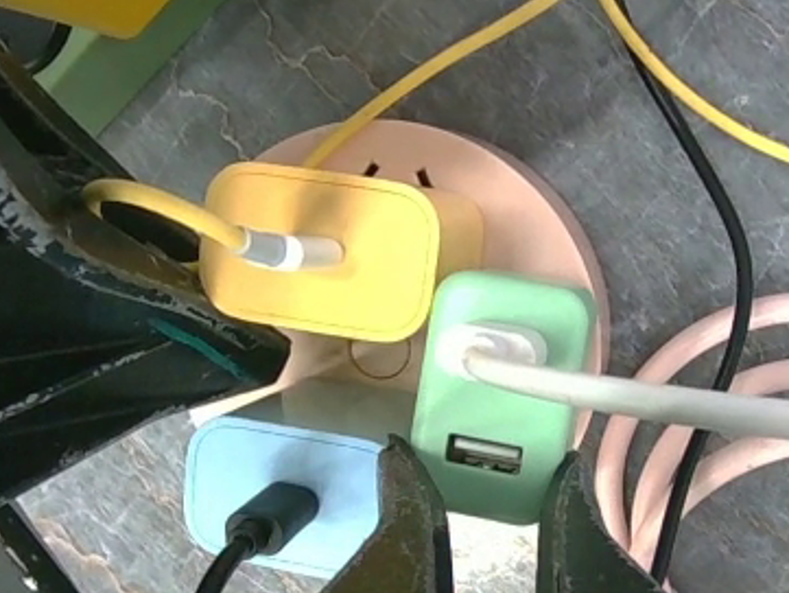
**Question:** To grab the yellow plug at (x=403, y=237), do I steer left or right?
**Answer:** Left, no doubt.

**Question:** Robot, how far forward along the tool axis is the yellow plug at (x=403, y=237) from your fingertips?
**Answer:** Around 2.8 centimeters to go.

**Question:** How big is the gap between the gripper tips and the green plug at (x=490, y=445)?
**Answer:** I'd put it at 1.6 centimeters.

